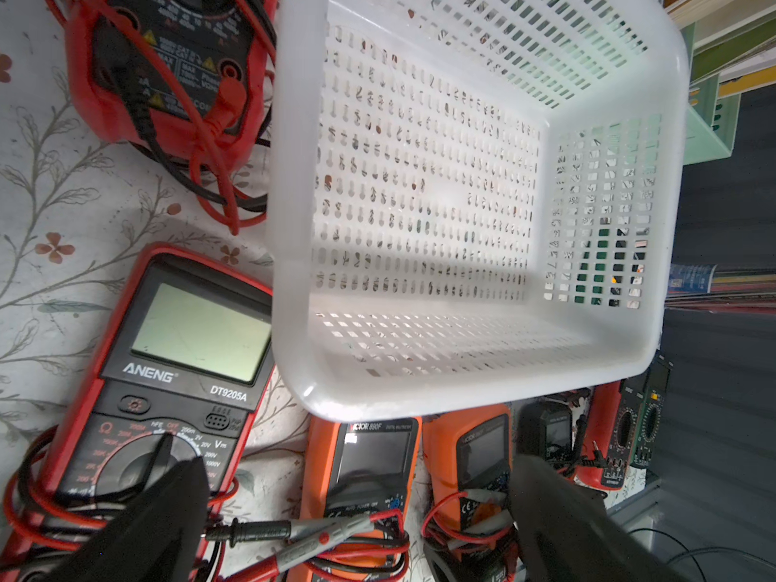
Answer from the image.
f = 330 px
Q1. To push the red multimeter at (169, 396) toward the orange multimeter at (360, 467), should I put my hand on the left or right side of the red multimeter at (169, 396), as seen from the camera?
A1. left

Q2. After turning the image 90 degrees clockwise, is the orange multimeter at (360, 467) above or below the red multimeter at (169, 396)?
A2. below

